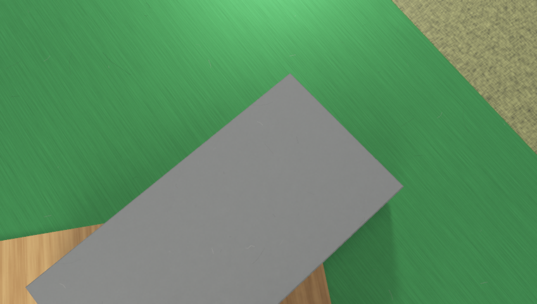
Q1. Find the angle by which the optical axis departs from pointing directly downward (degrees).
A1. Approximately 19 deg

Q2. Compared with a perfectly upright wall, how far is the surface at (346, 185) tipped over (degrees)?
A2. Approximately 90 deg

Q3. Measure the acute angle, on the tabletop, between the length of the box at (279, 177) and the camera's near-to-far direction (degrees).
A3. Approximately 45 deg

